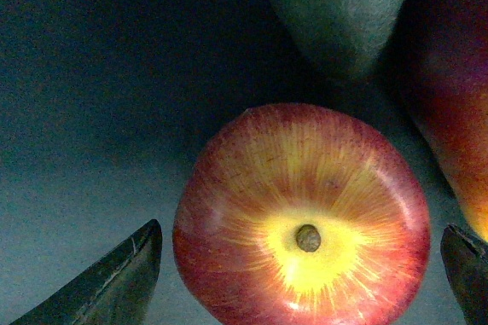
Tracing a straight line with your finger from the apple toward the darker red fruit near (478, 103), do you move right or left?
A. right
B. left
A. right
If the gripper slid straight sideways into the darker red fruit near (478, 103), which side of the darker red fruit near (478, 103), as the camera sees it, would not take the hit, right or left?
A. right
B. left
A. right
Cutting away the image from the bottom up, is the apple gone before the green fruit near (341, 1)?
A. no
B. yes
B. yes
